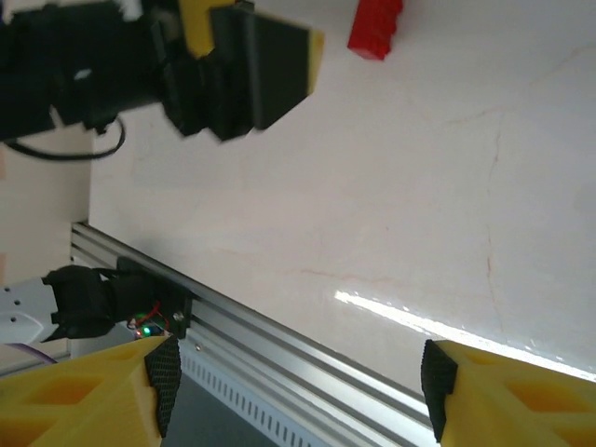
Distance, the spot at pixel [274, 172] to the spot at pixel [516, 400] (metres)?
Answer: 0.341
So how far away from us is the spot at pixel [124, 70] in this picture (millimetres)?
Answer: 185
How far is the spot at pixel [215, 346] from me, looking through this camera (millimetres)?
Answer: 463
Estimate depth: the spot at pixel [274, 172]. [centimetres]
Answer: 38.6
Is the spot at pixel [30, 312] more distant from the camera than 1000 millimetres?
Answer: No
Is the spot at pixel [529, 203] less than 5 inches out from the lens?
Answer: No
